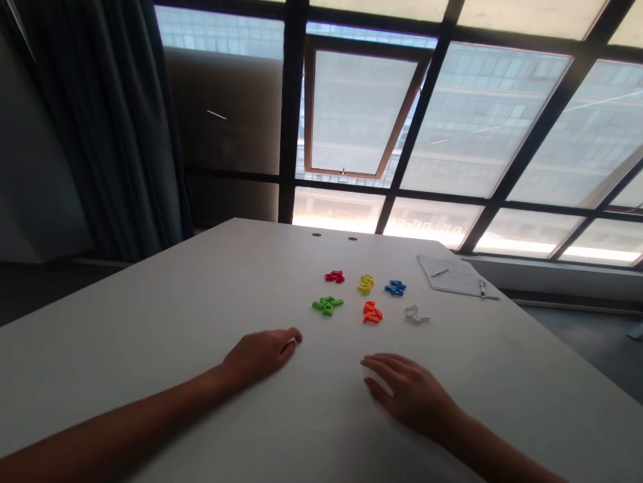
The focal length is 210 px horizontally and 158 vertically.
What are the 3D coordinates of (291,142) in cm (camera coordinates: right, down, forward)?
(-20.4, -91.1, 145.2)

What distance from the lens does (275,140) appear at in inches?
59.10

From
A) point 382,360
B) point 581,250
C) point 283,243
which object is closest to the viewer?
point 382,360

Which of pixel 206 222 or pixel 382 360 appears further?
pixel 206 222

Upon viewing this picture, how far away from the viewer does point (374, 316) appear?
52.4 centimetres

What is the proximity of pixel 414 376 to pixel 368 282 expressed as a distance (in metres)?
0.39

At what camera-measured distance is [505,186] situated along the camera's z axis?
1.54 meters

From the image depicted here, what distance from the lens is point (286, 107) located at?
1.35 metres

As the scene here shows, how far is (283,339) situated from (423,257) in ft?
2.51

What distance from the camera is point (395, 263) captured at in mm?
849

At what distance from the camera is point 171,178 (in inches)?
61.48

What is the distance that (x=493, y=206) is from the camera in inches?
64.85

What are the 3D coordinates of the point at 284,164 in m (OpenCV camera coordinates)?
(-0.268, -0.759, 1.571)

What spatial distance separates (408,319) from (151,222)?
2.01m

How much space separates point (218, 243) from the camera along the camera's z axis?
86.3 centimetres

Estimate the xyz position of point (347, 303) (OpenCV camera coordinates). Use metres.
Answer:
(0.074, 0.228, 0.581)

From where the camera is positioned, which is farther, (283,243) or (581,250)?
(581,250)

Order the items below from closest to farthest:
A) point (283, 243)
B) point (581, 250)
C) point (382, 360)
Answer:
point (382, 360) < point (283, 243) < point (581, 250)

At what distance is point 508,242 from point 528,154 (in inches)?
40.75

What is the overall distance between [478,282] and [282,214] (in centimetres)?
146.2

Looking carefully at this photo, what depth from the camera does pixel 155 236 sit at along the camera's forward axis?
1.77 meters

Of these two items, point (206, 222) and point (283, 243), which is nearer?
point (283, 243)

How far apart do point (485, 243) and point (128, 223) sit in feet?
9.86
